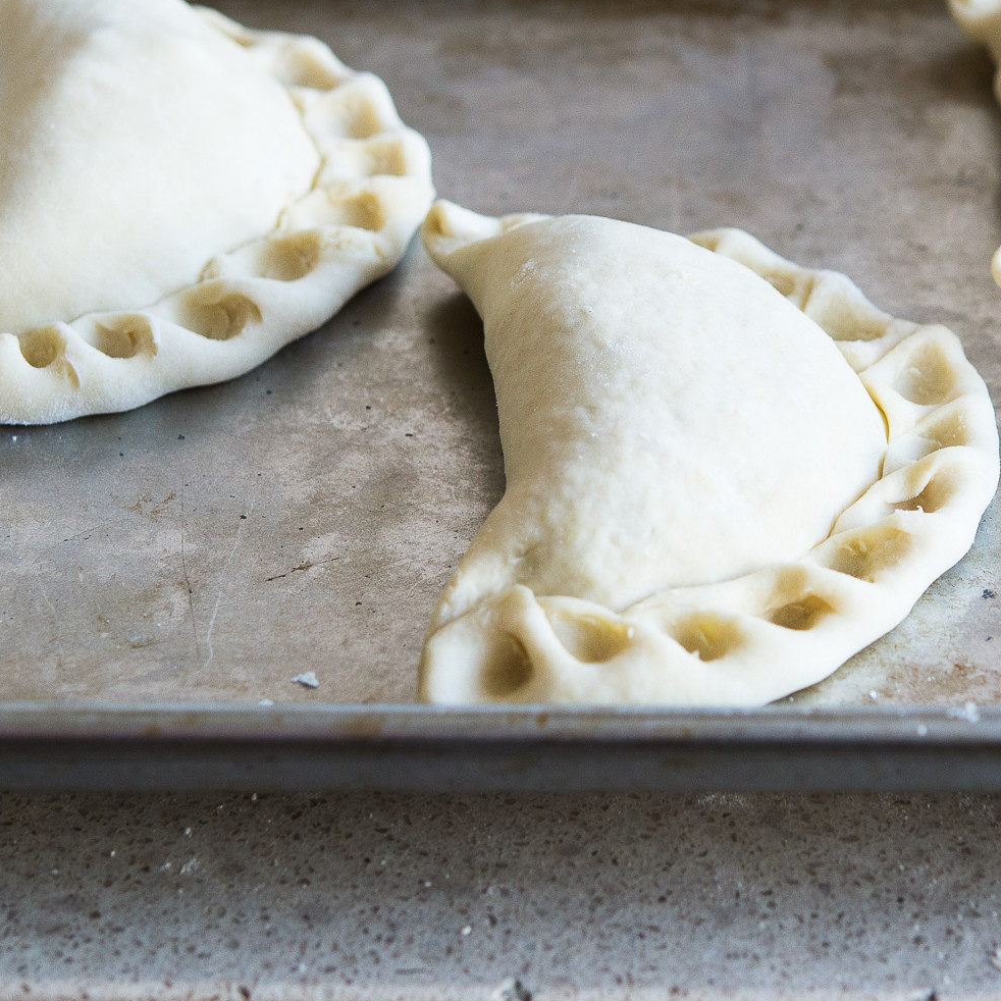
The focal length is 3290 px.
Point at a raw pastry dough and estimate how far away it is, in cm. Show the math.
Pixel: (697, 469)
Edge pixels: (509, 484), (993, 443)
Span in the image = √((993 - 509)² + (484 - 443)²) = 486 px
Actual span ≈ 8.5 cm
Distance from the camera = focal length · actual span / span in the image = 3290 · 8.5 / 486 = 57.5 cm
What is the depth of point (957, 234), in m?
0.659
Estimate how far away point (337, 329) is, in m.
0.633
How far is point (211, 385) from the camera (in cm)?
61.6
